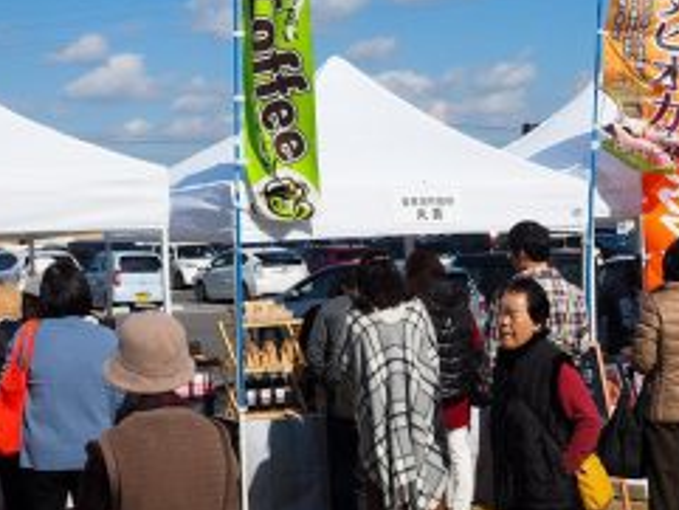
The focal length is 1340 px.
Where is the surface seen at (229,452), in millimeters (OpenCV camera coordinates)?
(-293, 531, 3614)

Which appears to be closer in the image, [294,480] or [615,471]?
[615,471]

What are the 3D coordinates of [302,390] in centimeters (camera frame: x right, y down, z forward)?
(-22, 85, 838)

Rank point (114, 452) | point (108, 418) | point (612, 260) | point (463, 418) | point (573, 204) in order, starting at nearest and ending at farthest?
point (114, 452) < point (108, 418) < point (463, 418) < point (573, 204) < point (612, 260)

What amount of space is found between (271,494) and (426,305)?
1711 millimetres

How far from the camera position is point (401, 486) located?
6901 millimetres

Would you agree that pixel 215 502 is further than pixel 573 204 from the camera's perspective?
No

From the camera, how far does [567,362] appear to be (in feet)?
17.4

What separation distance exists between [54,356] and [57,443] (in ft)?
1.26

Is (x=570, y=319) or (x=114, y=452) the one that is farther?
(x=570, y=319)

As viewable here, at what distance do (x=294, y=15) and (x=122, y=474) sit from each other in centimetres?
468

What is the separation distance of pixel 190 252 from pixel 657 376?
1151 inches

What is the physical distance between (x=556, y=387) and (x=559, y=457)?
0.28 meters

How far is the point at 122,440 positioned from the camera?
3497 millimetres

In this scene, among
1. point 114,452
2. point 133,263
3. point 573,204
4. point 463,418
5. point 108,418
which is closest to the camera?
point 114,452

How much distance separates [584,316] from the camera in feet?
25.4

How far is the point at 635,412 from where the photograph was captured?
6229 millimetres

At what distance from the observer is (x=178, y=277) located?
33602 millimetres

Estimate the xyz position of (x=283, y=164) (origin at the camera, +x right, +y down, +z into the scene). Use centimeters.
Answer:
(-32, -53, 792)

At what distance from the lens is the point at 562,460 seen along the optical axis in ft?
17.0

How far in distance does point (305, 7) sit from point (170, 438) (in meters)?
4.60

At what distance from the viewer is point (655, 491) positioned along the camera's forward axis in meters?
6.19

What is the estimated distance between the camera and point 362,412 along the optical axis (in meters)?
7.12
